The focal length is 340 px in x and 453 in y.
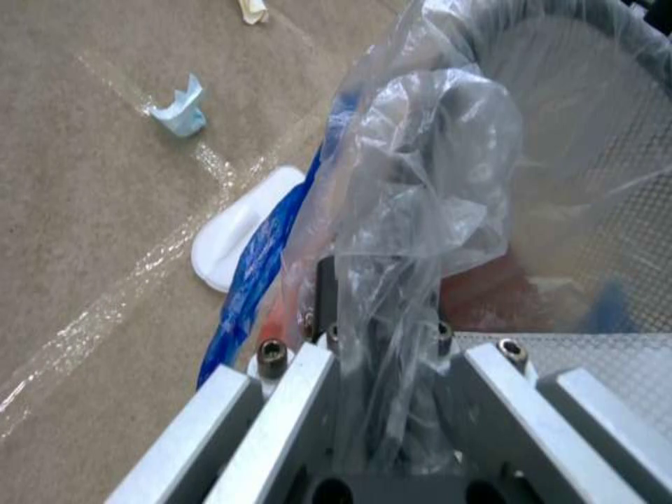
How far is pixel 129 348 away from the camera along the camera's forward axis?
1.395 ft

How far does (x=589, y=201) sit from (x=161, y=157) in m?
0.623

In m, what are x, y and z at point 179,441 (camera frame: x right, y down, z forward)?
(-0.031, 0.028, 0.066)

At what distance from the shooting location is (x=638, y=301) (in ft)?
0.651

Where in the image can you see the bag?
[419,174]

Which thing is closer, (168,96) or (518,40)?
(518,40)

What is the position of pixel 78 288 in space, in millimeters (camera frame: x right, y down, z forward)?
(-337, 36, 441)

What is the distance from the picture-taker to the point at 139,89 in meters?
0.669

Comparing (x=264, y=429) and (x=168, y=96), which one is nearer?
(x=264, y=429)

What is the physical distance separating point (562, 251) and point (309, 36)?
3.284ft

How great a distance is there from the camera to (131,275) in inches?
18.71

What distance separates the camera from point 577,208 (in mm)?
192

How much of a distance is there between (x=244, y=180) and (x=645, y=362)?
0.591 meters

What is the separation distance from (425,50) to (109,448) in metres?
0.430

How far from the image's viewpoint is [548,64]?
13.5cm

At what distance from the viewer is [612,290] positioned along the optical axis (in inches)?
8.05

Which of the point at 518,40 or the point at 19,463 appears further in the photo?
the point at 19,463

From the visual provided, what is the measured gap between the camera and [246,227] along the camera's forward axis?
0.574m
